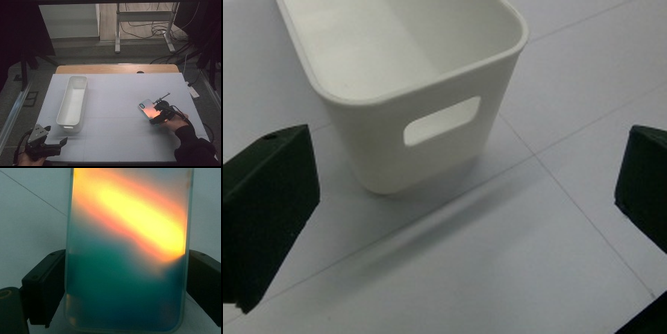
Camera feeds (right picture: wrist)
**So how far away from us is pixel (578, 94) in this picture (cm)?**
25.5 cm

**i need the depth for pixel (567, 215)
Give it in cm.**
20.4 cm

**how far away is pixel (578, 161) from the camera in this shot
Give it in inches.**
8.8 in

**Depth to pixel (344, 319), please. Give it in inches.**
6.6 in

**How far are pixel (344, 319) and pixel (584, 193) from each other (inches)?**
6.3 in

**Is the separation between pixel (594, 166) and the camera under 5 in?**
no

